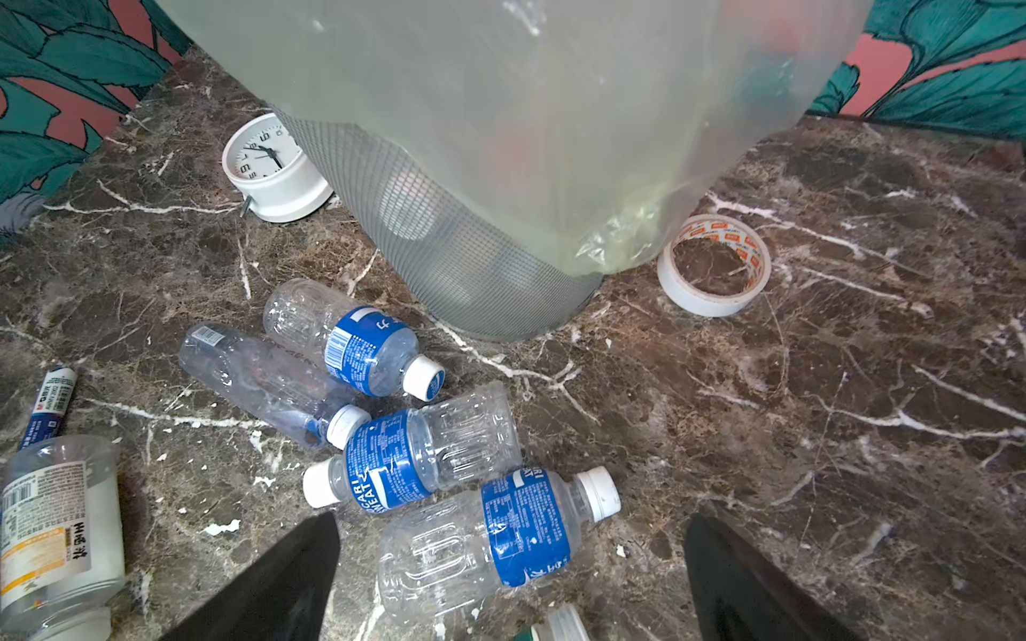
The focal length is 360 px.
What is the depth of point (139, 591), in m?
0.29
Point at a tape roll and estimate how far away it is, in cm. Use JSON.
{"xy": [717, 228], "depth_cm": 35.0}
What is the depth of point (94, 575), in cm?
26.5
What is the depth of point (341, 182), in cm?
19.1
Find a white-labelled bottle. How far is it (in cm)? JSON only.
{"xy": [318, 321], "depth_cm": 29.9}
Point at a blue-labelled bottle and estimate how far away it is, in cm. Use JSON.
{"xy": [414, 452], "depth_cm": 25.0}
